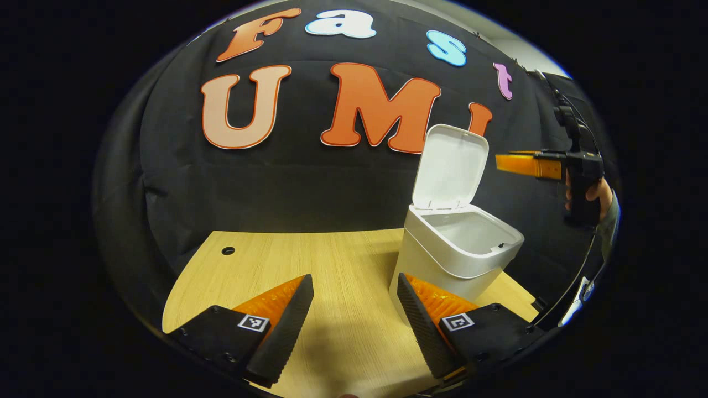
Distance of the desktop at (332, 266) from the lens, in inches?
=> It's roughly 23.0 inches from the lens.
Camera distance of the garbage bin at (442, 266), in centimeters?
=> I'd say 23.7 centimeters.
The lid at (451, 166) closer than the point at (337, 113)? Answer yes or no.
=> Yes
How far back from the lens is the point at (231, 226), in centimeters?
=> 60.7 centimeters or so.
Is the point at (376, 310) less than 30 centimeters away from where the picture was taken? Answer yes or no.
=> No
